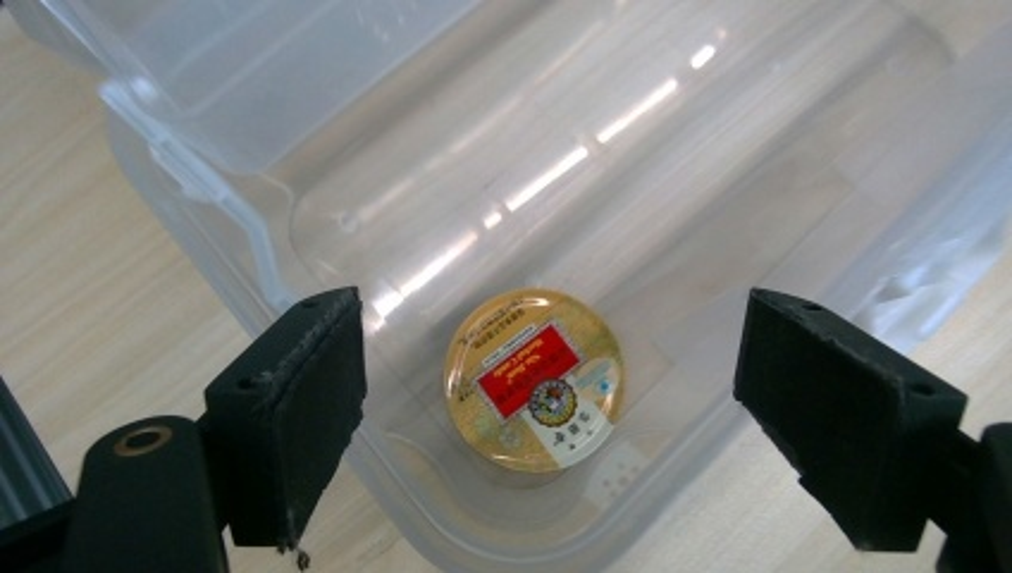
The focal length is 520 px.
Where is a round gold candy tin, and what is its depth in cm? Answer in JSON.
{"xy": [533, 359], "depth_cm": 19.9}
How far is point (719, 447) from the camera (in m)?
0.216
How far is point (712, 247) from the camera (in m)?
0.235
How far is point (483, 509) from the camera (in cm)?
21.4
